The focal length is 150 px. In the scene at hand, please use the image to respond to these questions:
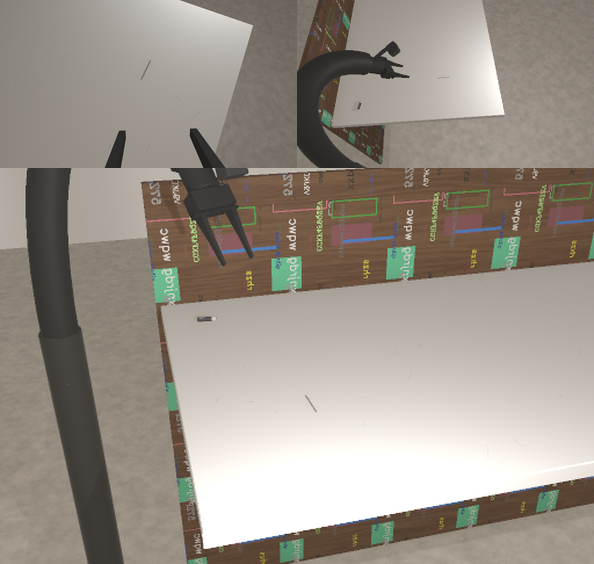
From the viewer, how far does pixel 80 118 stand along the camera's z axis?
36.0 centimetres

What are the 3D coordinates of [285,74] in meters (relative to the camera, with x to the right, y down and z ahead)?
(1.279, -0.091, 1.440)

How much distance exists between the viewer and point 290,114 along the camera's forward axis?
4.250ft

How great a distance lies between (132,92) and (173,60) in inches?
5.60

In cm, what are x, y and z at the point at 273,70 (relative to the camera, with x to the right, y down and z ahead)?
(117.5, -12.6, 145.5)

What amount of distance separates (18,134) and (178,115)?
367 millimetres

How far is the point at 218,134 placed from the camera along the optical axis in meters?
0.347

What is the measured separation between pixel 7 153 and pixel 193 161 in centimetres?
40.2

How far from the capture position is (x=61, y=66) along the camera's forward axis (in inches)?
16.26

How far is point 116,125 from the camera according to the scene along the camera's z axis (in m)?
0.354

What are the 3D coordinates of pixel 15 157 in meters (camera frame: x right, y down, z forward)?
(-0.283, 0.158, 0.327)

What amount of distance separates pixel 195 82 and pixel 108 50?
253mm

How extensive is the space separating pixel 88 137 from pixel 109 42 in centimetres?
26.1

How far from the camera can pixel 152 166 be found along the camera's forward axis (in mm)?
322

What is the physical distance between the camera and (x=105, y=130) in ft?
1.148

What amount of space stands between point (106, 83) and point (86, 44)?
0.139 meters

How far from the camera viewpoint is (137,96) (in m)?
0.382

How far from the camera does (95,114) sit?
1.193ft
